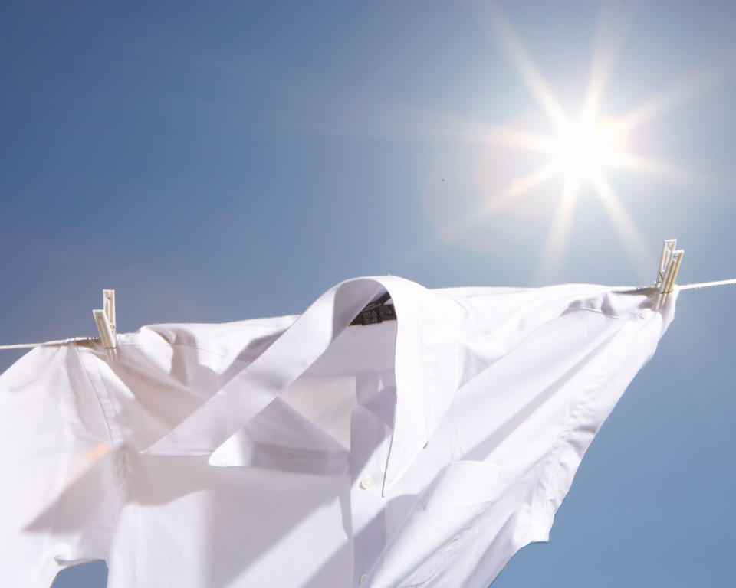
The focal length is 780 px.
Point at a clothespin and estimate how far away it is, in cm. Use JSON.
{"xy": [107, 324], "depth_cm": 70.9}
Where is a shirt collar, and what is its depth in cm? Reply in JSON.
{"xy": [303, 356], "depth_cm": 67.6}
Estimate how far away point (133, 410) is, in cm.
76.3
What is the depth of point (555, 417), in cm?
78.5
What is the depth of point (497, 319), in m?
0.749
